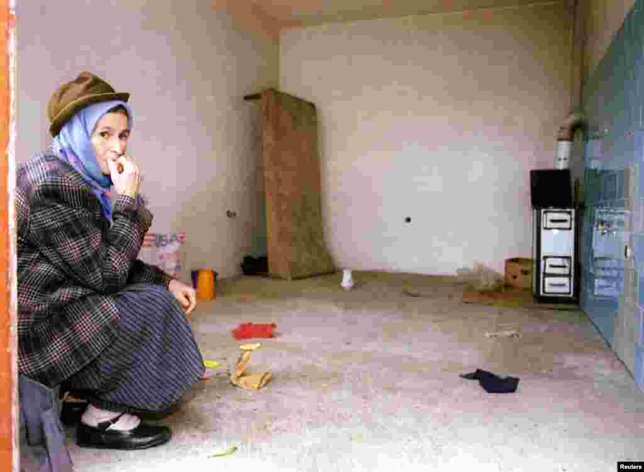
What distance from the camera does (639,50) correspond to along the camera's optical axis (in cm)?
249

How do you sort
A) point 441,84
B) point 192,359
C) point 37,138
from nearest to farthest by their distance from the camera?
point 192,359 < point 37,138 < point 441,84

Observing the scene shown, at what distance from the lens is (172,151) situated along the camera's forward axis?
454cm

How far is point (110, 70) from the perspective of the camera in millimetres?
3881

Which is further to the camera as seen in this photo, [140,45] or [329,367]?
[140,45]

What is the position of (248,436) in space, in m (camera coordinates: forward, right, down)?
(1.81, -0.23, 0.63)

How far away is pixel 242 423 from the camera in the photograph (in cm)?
192

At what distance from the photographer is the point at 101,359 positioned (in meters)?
1.62

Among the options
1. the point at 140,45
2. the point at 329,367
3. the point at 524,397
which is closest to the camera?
the point at 524,397

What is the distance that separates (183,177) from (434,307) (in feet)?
7.35

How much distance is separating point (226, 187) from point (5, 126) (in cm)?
439

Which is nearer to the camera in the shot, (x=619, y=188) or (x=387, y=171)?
(x=619, y=188)

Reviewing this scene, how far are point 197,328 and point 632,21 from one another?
8.87ft

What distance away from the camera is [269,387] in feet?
7.51

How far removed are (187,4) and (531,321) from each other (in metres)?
3.57

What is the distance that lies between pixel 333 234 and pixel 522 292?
2.26m

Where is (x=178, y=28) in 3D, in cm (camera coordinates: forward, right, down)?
(460, -114, -165)

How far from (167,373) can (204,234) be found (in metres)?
3.36

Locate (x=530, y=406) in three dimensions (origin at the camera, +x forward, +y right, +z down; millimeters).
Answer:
(2078, 748, 610)

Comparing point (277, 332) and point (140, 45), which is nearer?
point (277, 332)

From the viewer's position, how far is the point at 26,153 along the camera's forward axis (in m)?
3.14

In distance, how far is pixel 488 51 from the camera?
561 cm

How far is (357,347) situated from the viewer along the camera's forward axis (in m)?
2.95
